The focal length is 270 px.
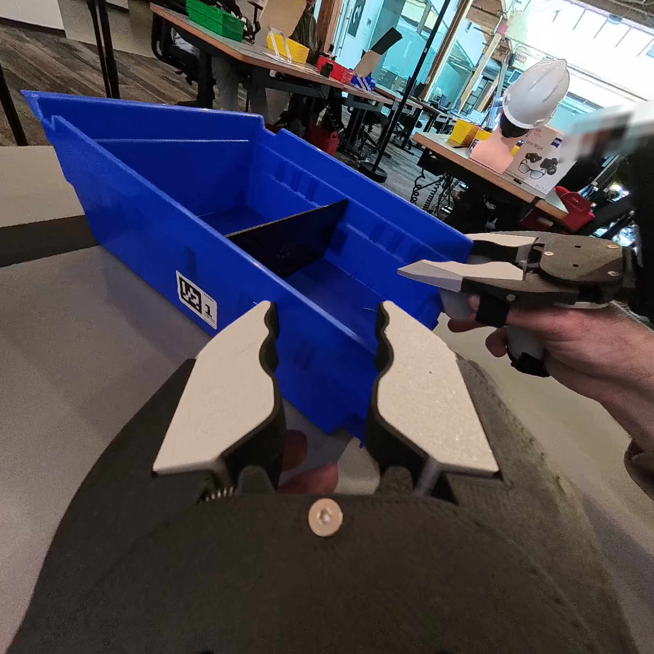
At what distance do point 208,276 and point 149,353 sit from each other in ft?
0.250

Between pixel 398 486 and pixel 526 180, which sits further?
pixel 526 180

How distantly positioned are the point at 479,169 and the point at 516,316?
130.8 centimetres

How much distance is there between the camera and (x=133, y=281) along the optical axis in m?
0.229

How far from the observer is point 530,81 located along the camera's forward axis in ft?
3.415

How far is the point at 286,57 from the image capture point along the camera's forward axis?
2.048 m

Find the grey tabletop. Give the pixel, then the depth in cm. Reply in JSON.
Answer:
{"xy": [71, 354], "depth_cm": 17.5}

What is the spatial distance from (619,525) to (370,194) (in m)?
0.366

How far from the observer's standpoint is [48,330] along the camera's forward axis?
18.0 cm

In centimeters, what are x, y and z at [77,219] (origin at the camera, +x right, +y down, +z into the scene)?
(-23.1, -10.0, 25.5)

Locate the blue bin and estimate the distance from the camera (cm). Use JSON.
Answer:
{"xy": [148, 212], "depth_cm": 16.8}

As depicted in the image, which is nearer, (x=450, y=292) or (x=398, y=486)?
(x=398, y=486)

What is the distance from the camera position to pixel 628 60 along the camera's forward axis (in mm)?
4523

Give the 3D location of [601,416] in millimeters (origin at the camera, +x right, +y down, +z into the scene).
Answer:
(320, 104, 320)

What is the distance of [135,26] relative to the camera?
453.6 cm

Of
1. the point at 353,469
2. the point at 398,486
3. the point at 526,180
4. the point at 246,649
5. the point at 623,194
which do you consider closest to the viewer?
the point at 246,649

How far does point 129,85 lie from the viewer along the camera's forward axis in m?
2.693

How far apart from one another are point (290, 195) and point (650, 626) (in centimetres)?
46.6

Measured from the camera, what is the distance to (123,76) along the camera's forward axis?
2802 mm
